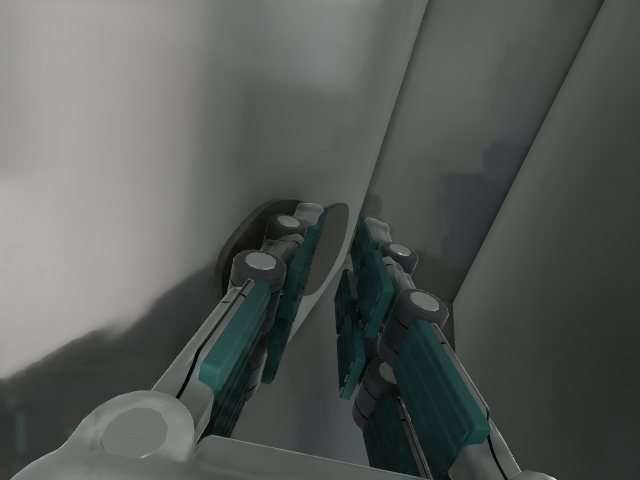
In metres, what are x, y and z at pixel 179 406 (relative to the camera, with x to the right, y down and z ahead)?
(-0.021, 0.025, 0.051)

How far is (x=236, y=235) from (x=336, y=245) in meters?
0.193

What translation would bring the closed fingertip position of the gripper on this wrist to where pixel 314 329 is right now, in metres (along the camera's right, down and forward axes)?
(-0.007, 0.060, 0.142)

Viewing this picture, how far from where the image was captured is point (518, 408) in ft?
0.559

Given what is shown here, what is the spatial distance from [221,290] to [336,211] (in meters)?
0.143

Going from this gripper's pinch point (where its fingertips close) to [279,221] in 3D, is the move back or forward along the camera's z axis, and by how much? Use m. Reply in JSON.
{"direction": "back", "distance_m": 0.025}

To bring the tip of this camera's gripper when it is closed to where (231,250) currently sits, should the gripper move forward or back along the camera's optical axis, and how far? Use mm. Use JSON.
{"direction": "back", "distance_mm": 43}

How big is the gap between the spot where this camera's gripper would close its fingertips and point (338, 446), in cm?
11.8

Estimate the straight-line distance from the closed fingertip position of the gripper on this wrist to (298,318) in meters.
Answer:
0.130

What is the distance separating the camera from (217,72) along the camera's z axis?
74mm

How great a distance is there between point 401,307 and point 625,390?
83 mm

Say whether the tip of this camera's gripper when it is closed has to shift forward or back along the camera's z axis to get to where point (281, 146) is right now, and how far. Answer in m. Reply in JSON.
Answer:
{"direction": "back", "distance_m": 0.028}

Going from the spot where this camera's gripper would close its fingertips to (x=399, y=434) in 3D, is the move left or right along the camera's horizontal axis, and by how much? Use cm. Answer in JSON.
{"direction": "right", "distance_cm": 1.8}

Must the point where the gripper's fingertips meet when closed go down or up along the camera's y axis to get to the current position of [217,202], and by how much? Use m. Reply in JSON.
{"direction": "up", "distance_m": 0.026}

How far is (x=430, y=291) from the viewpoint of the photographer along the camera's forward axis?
15.54 inches

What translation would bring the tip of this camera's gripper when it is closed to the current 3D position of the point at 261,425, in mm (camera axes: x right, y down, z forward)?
(-37, 93, 52)

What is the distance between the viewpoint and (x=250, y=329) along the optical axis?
0.074 meters

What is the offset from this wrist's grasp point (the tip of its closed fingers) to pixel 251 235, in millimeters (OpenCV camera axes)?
(-26, -17, -33)

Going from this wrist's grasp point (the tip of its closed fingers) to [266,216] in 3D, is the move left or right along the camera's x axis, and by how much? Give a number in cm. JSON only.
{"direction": "left", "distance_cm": 2.2}

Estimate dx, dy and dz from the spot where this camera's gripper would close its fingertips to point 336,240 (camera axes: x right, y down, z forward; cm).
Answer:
(1.1, -1.5, 13.8)
